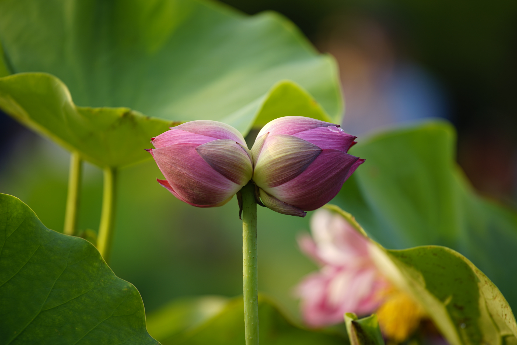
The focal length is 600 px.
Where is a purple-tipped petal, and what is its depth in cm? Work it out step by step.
Position in the image: (316, 181)
Edge pixels: (283, 201), (355, 157)
Apparent size = sqrt((355 - 283)^2 + (201 - 157)^2) = 84 px
Actual size ≈ 6.4 cm
Distance from the camera = focal length * actual size / apparent size = 600 * 6.4 / 84 = 45.7 cm
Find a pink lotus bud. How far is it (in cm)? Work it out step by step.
Position in the image: (301, 164)
Edge pixels: (256, 185), (355, 137)
Apparent size = sqrt((355 - 256)^2 + (185 - 137)^2) = 110 px
Actual size ≈ 8.3 cm
Distance from the camera = focal length * actual size / apparent size = 600 * 8.3 / 110 = 45.3 cm
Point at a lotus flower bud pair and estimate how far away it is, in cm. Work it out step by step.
Position in the image: (270, 163)
Edge pixels: (154, 158), (360, 163)
Apparent size = sqrt((360 - 154)^2 + (163 - 158)^2) = 206 px
Actual size ≈ 15.4 cm
Distance from the camera = focal length * actual size / apparent size = 600 * 15.4 / 206 = 44.9 cm
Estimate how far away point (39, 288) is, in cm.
48.4
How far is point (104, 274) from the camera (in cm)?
49.6
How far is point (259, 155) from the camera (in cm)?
45.3
